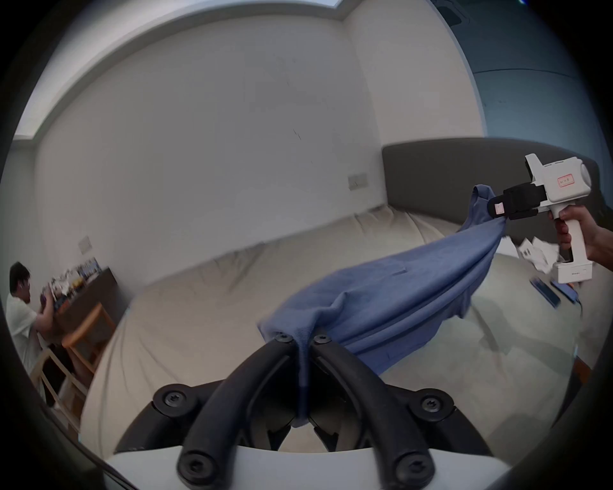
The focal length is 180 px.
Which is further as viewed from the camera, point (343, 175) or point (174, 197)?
point (343, 175)

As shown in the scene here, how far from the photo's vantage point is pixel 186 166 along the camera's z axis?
0.861 meters

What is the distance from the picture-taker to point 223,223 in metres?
1.052

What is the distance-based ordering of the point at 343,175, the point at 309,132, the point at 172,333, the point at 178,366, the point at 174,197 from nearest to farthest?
the point at 178,366 → the point at 172,333 → the point at 174,197 → the point at 309,132 → the point at 343,175

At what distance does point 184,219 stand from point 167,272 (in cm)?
40.7

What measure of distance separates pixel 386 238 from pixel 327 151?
0.705 meters

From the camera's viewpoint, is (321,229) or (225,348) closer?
(225,348)

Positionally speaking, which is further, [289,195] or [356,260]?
[289,195]

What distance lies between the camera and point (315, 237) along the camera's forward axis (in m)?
1.097

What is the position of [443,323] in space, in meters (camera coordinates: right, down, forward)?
(0.359, 0.203, 0.360)

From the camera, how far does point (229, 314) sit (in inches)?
23.00

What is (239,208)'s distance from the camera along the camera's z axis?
1060 mm

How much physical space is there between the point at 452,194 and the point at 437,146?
0.945ft

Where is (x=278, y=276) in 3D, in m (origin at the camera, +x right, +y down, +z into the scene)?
(-0.120, 0.131, 0.766)

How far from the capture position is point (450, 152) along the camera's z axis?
0.687 metres

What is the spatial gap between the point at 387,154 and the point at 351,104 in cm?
46.8

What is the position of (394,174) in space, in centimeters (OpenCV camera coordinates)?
(64.5, -53.2, 117.7)

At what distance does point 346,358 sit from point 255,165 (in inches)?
44.64

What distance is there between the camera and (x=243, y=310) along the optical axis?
1.959 feet

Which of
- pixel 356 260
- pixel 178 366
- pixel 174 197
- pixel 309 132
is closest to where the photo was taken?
pixel 178 366

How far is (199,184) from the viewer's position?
3.036 feet

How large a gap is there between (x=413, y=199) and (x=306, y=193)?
2.444ft

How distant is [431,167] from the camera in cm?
85.3
